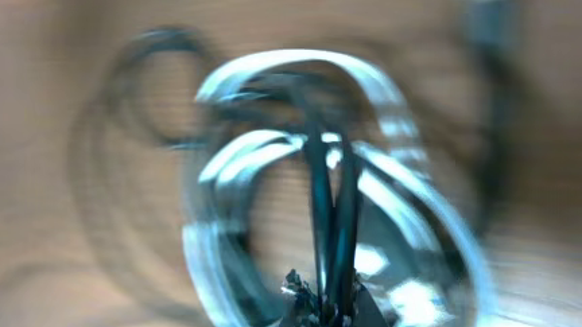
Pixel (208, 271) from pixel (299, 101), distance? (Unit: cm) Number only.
9.6
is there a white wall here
no
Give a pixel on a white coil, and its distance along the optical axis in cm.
(279, 62), 20.9 cm
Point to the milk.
not found
